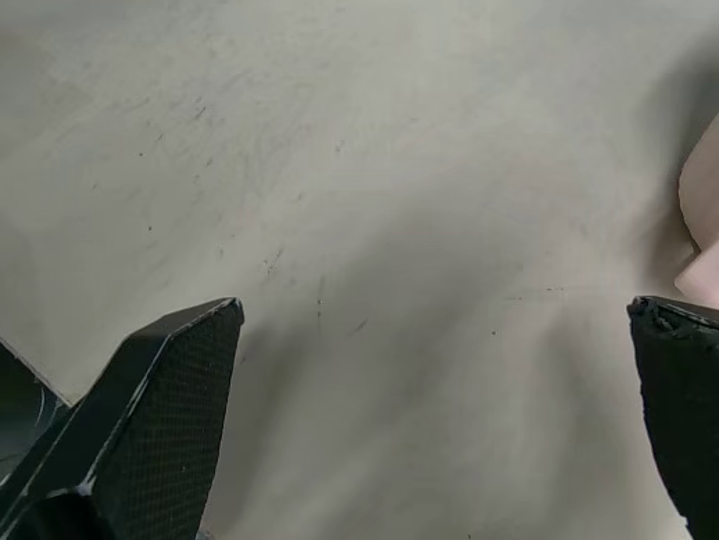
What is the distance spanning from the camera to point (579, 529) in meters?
0.104

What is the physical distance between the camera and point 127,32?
0.656ft

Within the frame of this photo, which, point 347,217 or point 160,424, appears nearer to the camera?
point 160,424

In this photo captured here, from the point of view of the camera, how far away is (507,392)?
0.401ft

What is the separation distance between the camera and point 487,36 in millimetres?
198

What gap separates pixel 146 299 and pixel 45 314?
0.98 inches

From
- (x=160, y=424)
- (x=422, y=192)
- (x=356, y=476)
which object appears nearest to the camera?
(x=160, y=424)

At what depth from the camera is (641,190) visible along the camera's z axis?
0.519 ft

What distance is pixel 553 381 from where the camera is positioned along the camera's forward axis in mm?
123

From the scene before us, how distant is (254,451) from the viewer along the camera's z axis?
11.6cm

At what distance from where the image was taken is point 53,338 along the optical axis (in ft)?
0.441

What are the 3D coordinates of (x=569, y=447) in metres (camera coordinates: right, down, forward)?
(0.045, 0.038, 0.113)

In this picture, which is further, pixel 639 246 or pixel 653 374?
pixel 639 246

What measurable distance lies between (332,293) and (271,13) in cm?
12.5

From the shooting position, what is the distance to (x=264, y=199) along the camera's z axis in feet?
0.514

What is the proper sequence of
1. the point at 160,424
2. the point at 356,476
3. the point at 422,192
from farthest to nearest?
the point at 422,192 > the point at 356,476 > the point at 160,424

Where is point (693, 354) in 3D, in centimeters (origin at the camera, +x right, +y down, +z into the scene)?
(4.8, 1.2, 7.6)

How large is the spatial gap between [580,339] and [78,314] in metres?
0.123

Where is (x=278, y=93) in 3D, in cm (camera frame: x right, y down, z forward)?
(-2.7, -5.8, 18.2)

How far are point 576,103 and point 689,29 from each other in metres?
0.066

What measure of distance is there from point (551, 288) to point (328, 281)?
5.8 cm

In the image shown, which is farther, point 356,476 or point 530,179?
point 530,179
